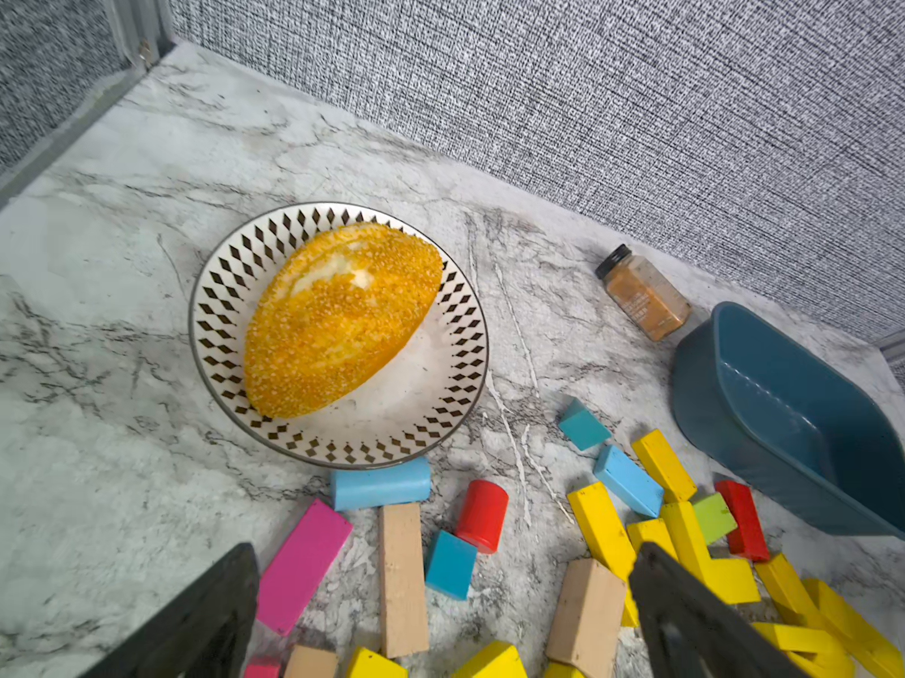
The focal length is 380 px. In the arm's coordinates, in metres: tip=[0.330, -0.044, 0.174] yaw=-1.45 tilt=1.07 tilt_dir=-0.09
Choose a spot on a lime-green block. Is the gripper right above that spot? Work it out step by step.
Lime-green block: at (711, 512)
Where the gripper would land: (339, 583)
Offset right in the image ≈ 0.308 m
Offset up in the image ≈ 0.052 m
Image right, in the arm's axes = (cos(yaw), sin(yaw)) = (cos(-1.45), sin(-1.45)) = (0.121, -0.993)
Image up, in the arm's axes = (-sin(yaw), cos(yaw)) = (0.993, 0.121)
Move = offset right · image right + offset up · image up = 0.308 · (0.121, -0.993) + 0.052 · (0.993, 0.121) = (0.089, -0.300) m
New position = tip + move = (0.330, -0.044) + (0.089, -0.300) = (0.419, -0.344) m
Length of the move = √(0.089² + (-0.300)²) = 0.313 m
Lined up (within 0.02 m)? 0.313 ≥ 0.02, so no
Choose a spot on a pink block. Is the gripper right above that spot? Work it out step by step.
Pink block: at (304, 559)
Where the gripper would land: (339, 583)
Offset right in the image ≈ -0.023 m
Offset up in the image ≈ 0.010 m
Image right, in the arm's axes = (cos(yaw), sin(yaw)) = (cos(-1.45), sin(-1.45)) = (0.121, -0.993)
Image up, in the arm's axes = (-sin(yaw), cos(yaw)) = (0.993, 0.121)
Move = offset right · image right + offset up · image up = -0.023 · (0.121, -0.993) + 0.010 · (0.993, 0.121) = (0.007, 0.024) m
New position = tip + move = (0.330, -0.044) + (0.007, 0.024) = (0.337, -0.020) m
Length of the move = √(0.007² + 0.024²) = 0.025 m
Lined up (within 0.02 m)? 0.025 ≥ 0.02, so no
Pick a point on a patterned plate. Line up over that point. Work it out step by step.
Patterned plate: at (402, 413)
Where the gripper would land: (339, 583)
Offset right in the image ≈ 0.029 m
Offset up in the image ≈ 0.099 m
Image right, in the arm's axes = (cos(yaw), sin(yaw)) = (cos(-1.45), sin(-1.45)) = (0.121, -0.993)
Image up, in the arm's axes = (-sin(yaw), cos(yaw)) = (0.993, 0.121)
Move = offset right · image right + offset up · image up = 0.029 · (0.121, -0.993) + 0.099 · (0.993, 0.121) = (0.102, -0.017) m
New position = tip + move = (0.330, -0.044) + (0.102, -0.017) = (0.432, -0.061) m
Length of the move = √(0.102² + (-0.017)²) = 0.103 m
Lined up before the move (within 0.02 m)? 0.103 ≥ 0.02, so no
